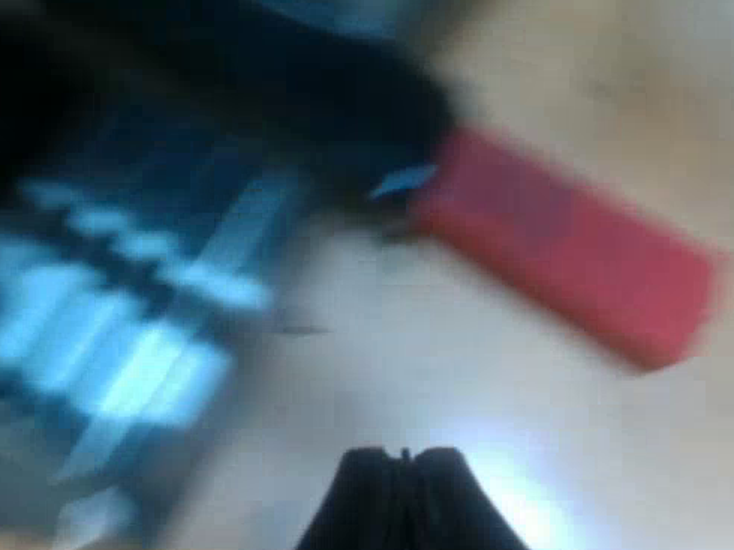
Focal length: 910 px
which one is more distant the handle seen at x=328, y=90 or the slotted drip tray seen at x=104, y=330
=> the slotted drip tray
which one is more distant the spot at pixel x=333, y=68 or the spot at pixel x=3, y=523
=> the spot at pixel x=3, y=523
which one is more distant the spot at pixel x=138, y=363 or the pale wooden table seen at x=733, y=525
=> the pale wooden table seen at x=733, y=525
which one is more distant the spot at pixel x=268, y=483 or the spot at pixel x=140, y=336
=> the spot at pixel x=268, y=483
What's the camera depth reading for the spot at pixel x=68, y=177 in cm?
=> 29.7 centimeters
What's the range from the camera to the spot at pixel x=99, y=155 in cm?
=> 30.0 centimeters
